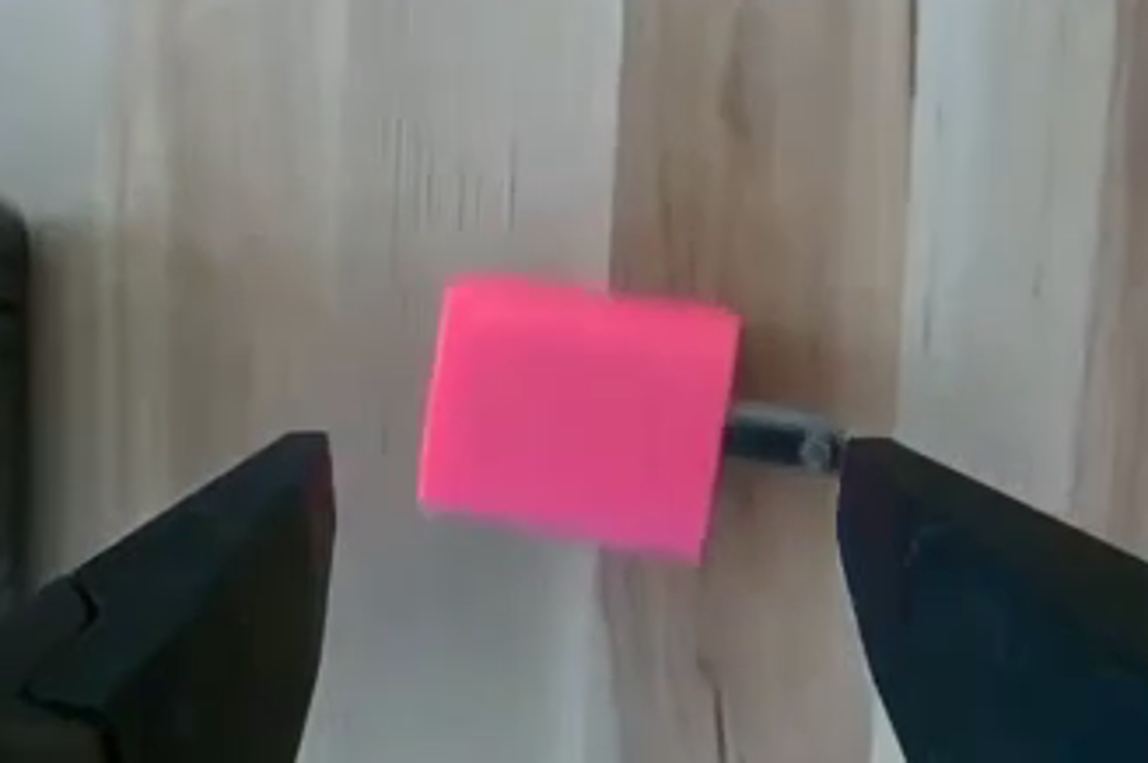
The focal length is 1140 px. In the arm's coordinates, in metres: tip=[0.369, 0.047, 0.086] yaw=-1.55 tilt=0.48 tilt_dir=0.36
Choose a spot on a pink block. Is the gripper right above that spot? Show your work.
Pink block: pixel (579, 404)
Going straight down, the gripper lands at: (609, 486)
Offset right in the image ≈ -0.003 m
Offset up in the image ≈ 0.011 m
Image right, in the arm's axes = (cos(yaw), sin(yaw)) = (cos(-1.55), sin(-1.55)) = (0.021, -1.000)
Image up, in the arm's axes = (-sin(yaw), cos(yaw)) = (1.000, 0.021)
Move = offset right × image right + offset up × image up = -0.003 × (0.021, -1.000) + 0.011 × (1.000, 0.021) = (0.011, 0.003) m
Goal = tip + move = (0.369, 0.047) + (0.011, 0.003) = (0.380, 0.050) m
Distance to move = √(0.011² + 0.003²) = 0.011 m
Lined up (within 0.02 m)? 0.011 < 0.02, so yes
